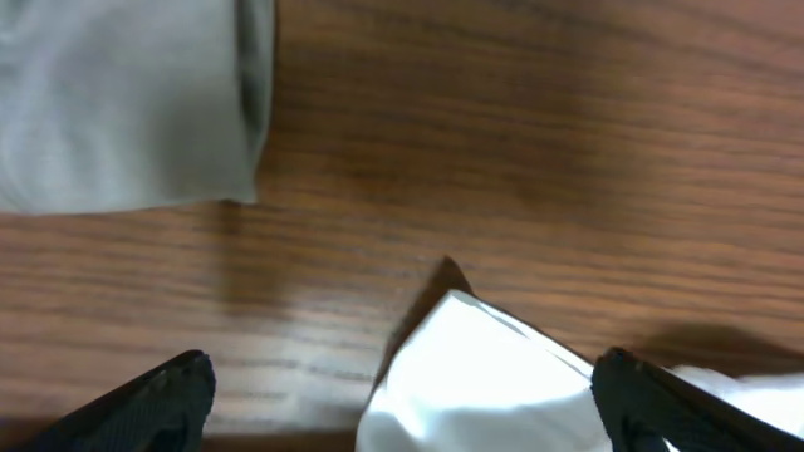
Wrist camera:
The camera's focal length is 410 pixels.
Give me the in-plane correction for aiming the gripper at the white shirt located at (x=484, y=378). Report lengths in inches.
Right 1.1 inches; down 1.4 inches
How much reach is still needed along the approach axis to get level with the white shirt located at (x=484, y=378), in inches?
1.3 inches
